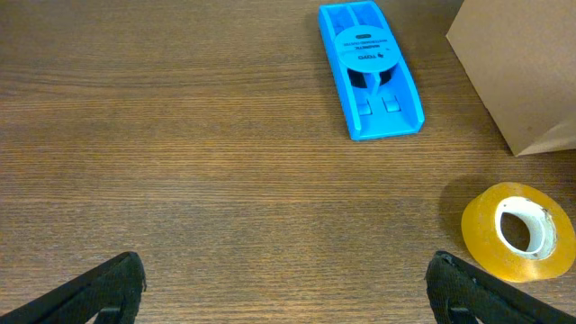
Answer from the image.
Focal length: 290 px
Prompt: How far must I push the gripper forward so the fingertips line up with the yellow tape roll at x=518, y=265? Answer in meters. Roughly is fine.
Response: 0.05 m.

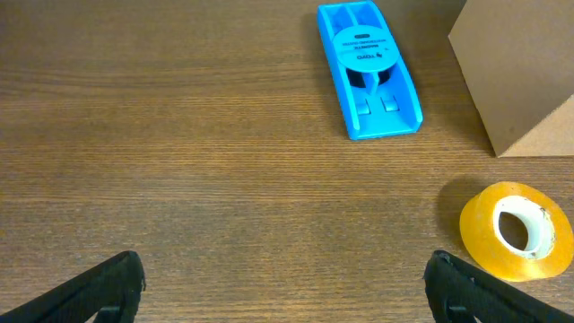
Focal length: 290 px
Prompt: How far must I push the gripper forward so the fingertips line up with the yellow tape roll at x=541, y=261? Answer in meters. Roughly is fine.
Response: 0.05 m.

